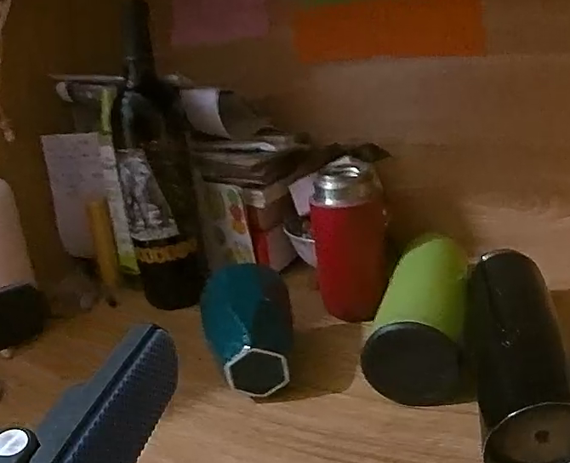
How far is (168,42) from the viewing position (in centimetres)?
64.8

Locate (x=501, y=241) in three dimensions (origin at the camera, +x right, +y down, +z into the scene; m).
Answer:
(0.226, 0.013, 0.520)

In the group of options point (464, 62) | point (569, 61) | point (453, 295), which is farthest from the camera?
point (464, 62)

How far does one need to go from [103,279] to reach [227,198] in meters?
0.19

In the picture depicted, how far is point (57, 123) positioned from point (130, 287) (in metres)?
0.21

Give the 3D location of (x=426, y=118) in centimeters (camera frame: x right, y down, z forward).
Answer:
(14.4, -11.6, 51.7)

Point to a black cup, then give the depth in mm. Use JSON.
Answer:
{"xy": [521, 368], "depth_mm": 255}

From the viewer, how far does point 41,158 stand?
0.57 metres

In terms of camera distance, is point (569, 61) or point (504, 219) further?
point (504, 219)

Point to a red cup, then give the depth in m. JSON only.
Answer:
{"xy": [350, 245], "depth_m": 0.428}

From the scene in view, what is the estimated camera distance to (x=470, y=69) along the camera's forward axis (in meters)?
0.48

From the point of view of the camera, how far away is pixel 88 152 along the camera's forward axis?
21.94 inches

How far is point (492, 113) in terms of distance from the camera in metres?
0.48

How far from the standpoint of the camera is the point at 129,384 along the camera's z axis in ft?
0.32

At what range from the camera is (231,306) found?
380 millimetres

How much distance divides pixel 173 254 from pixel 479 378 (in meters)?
0.31

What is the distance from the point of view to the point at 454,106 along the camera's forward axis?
49.7cm

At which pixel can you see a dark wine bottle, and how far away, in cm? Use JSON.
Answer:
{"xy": [155, 173], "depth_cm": 47.1}

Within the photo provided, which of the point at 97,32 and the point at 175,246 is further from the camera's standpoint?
the point at 97,32

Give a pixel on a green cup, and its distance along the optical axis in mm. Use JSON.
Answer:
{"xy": [418, 326], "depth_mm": 313}

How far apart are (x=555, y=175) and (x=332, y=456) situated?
352 millimetres

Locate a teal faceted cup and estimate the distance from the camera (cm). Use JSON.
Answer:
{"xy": [248, 326], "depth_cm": 36.1}
